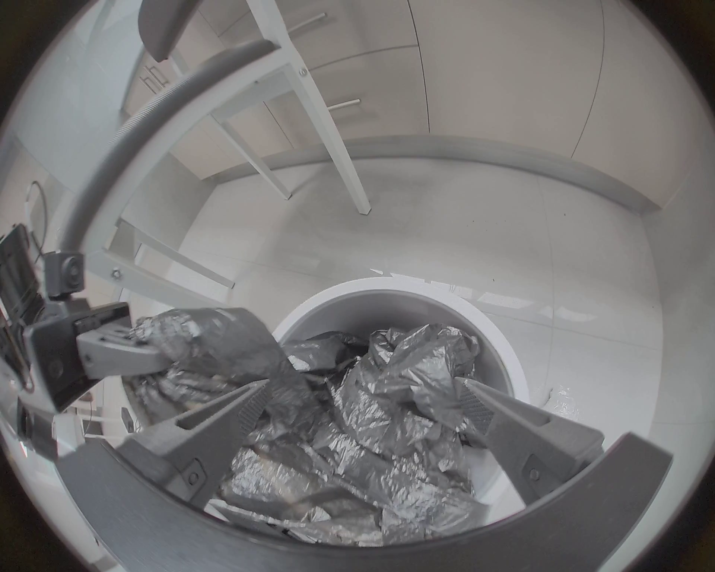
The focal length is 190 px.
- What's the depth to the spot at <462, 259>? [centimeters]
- I'd say 38.8 cm.
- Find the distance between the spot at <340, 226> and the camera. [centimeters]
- Approximately 52.3 cm.
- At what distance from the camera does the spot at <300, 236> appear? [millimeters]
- Close to 557 mm.
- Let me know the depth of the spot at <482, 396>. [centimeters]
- Maybe 6.7 cm.
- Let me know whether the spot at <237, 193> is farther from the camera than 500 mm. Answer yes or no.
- yes
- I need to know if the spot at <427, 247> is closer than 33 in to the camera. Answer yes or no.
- yes
